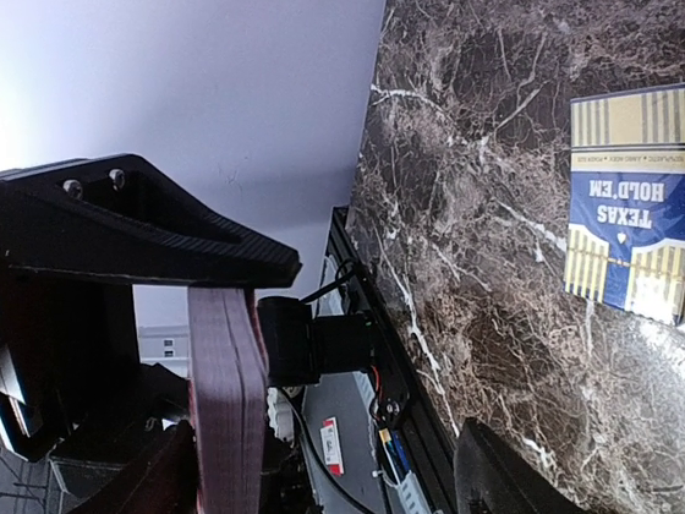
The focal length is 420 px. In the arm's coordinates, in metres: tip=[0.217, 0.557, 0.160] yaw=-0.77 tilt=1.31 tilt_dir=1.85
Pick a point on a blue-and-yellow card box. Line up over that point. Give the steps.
Blue-and-yellow card box: pixel (640, 142)
Where the gripper would land: (659, 360)
Gap right in the image ≈ 0.004 m
Gap up in the image ≈ 0.090 m
Image right, in the arm's axes = (cos(yaw), sin(yaw)) = (cos(-0.77), sin(-0.77)) = (0.718, -0.696)
Image up, in the arm's axes = (-sin(yaw), cos(yaw)) = (0.696, 0.718)
Move = gap right × image right + gap up × image up = 0.004 × (0.718, -0.696) + 0.090 × (0.696, 0.718) = (0.066, 0.062) m
Target = tip + move = (0.217, 0.557) + (0.066, 0.062) = (0.283, 0.619) m
Distance to move = √(0.066² + 0.062²) = 0.091 m
Lined up to begin with (within 0.02 m)? 0.091 ≥ 0.02, so no
